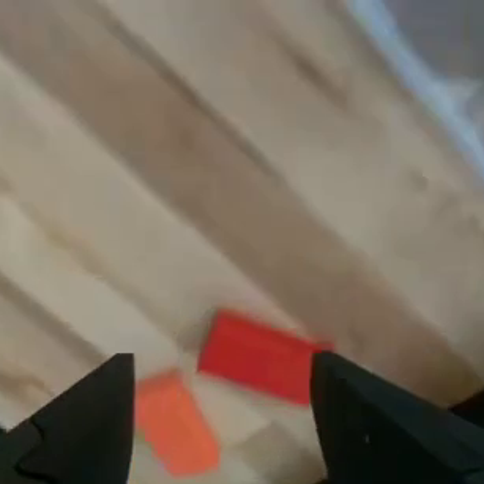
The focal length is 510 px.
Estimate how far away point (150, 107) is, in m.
0.219
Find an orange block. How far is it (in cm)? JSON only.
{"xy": [174, 424], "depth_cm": 29.2}
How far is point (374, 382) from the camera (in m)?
0.090
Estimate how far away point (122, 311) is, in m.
0.273
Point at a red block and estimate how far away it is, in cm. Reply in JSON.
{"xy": [264, 355], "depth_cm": 25.4}
